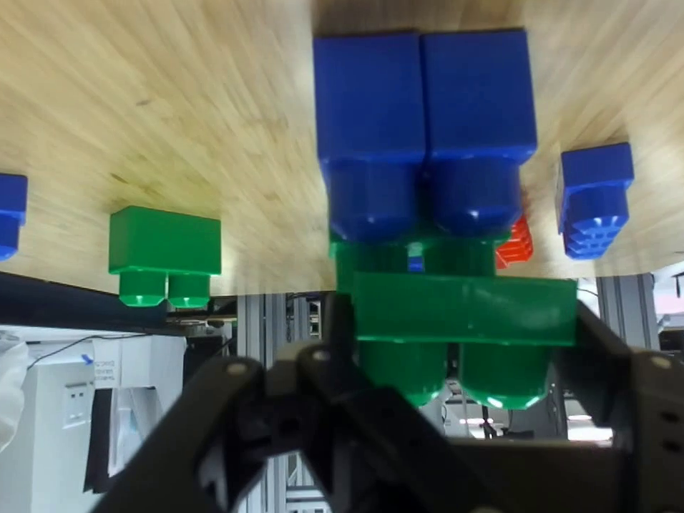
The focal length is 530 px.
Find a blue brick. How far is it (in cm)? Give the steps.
Pixel: (366, 65)
Opposite edges: (365, 36), (377, 242)
Size in the image = sqrt((377 - 365)**2 + (242 - 36)**2) = 206 px
Real size ~ 5.8 cm
Distance from the camera = focal length * real size / size in the image = 530 * 5.8 / 206 = 14.9 cm
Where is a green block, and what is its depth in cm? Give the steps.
Pixel: (166, 244)
Opposite edges: (163, 298), (166, 211)
Size in the image = sqrt((166 - 163)**2 + (298 - 211)**2) = 87 px
Real size ~ 5.4 cm
Distance from the camera = focal length * real size / size in the image = 530 * 5.4 / 87 = 32.9 cm
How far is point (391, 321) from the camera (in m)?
0.14
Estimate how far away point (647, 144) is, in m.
0.25
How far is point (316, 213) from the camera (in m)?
0.34
